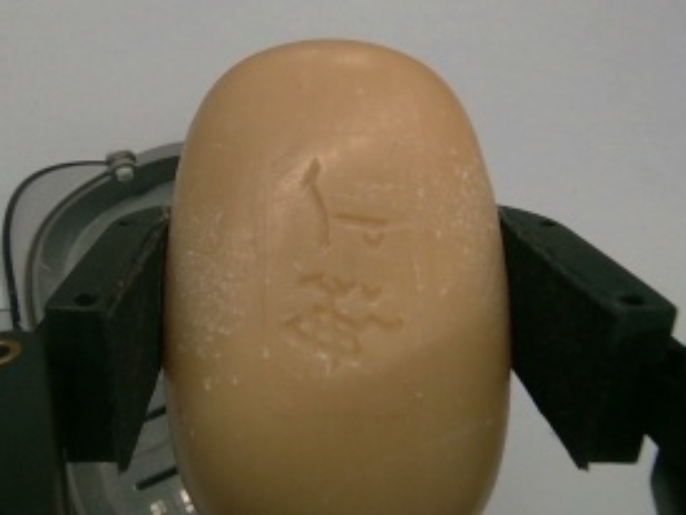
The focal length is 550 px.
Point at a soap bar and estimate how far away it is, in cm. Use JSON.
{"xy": [335, 307], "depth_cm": 7.3}
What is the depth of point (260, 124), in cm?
8.4
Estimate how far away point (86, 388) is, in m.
0.067
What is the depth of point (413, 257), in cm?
7.6
